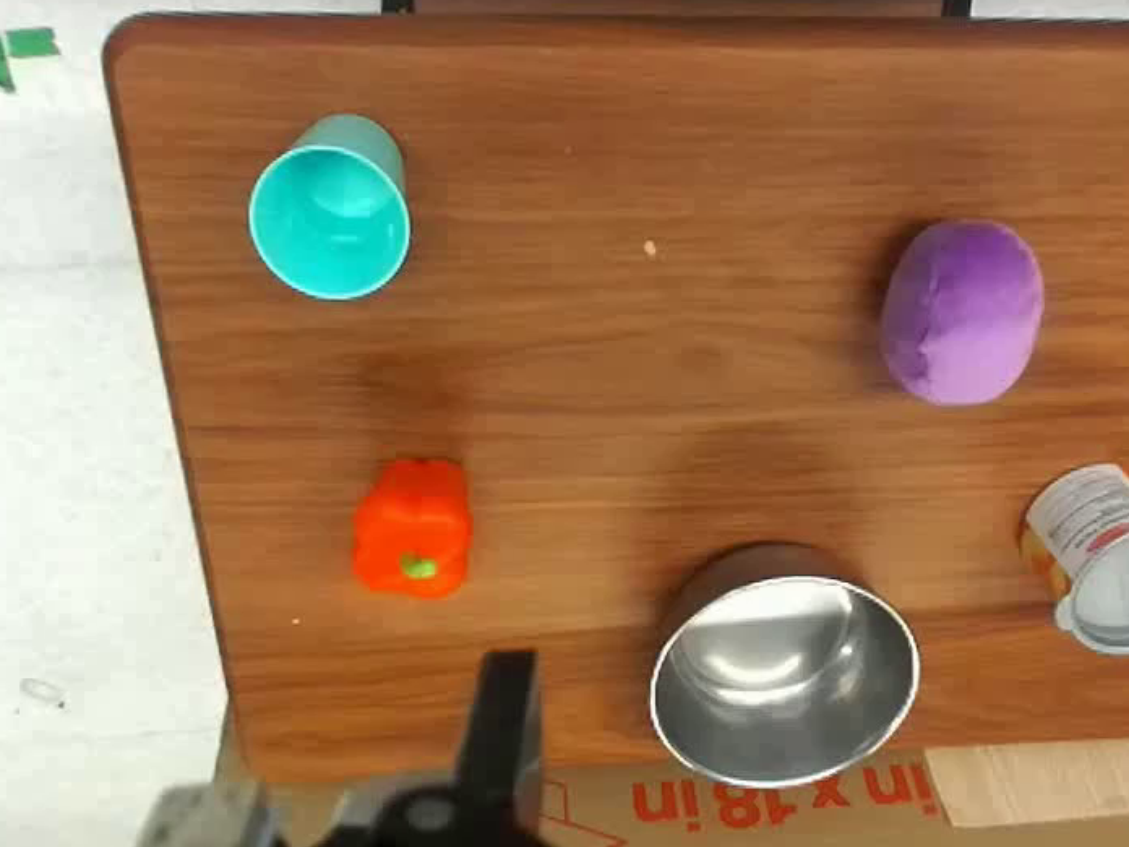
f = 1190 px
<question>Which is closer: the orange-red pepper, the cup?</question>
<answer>The cup</answer>
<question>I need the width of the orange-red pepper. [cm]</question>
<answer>~4.6 cm</answer>
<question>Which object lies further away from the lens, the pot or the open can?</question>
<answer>The pot</answer>
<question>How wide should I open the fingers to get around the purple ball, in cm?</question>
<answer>~5.7 cm</answer>
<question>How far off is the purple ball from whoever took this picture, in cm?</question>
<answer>~40.9 cm</answer>
